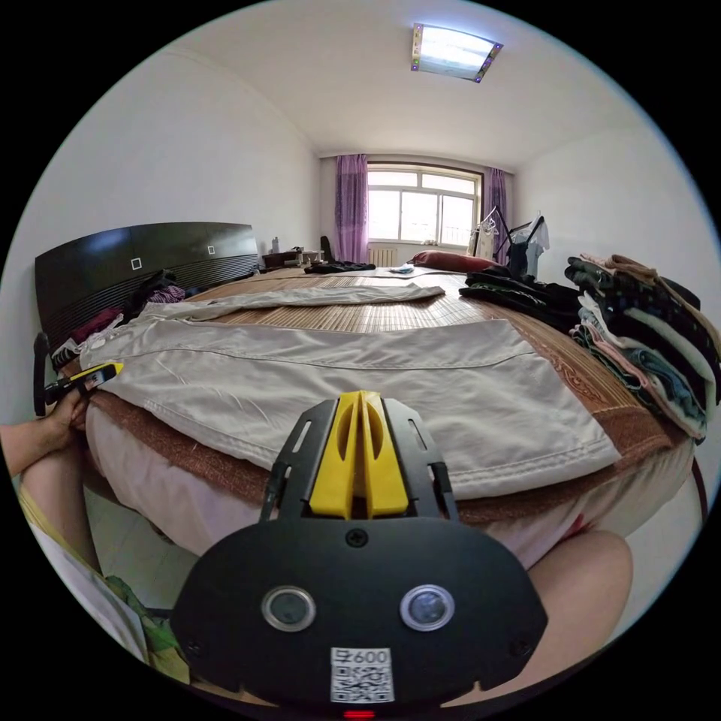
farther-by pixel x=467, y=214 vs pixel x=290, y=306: 278.1 cm
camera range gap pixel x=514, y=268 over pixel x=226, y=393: 173.4 cm
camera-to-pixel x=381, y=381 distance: 26.2 cm
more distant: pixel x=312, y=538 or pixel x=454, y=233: Pixel x=454, y=233
